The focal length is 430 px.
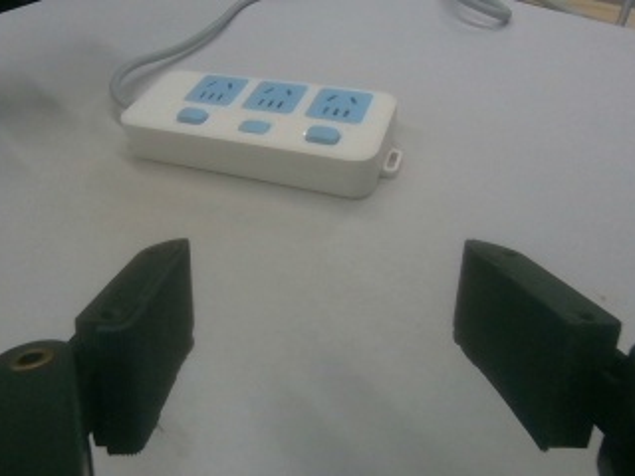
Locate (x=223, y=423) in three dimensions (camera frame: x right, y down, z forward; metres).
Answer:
(-0.038, 0.074, 0.170)

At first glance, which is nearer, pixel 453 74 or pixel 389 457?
pixel 389 457

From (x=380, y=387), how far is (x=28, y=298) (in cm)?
17.9

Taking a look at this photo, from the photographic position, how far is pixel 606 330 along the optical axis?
7.0 centimetres

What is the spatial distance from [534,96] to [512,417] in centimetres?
23.7

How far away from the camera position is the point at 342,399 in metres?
0.176

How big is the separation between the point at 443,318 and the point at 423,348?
19 mm

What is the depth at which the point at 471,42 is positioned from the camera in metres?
0.373

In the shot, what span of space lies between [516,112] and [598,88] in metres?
0.069

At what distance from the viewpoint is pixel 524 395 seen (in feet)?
0.265

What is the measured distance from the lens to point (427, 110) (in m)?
0.308

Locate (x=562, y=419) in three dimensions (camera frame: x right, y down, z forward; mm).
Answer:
(41, 30, 74)

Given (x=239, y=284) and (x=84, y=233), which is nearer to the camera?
(x=239, y=284)

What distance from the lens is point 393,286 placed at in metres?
0.211

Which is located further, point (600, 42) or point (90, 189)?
point (600, 42)

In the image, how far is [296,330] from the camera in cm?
19.6

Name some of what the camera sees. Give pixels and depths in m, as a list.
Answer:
- power strip [262,129]: 0.249 m

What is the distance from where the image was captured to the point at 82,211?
25.2 cm
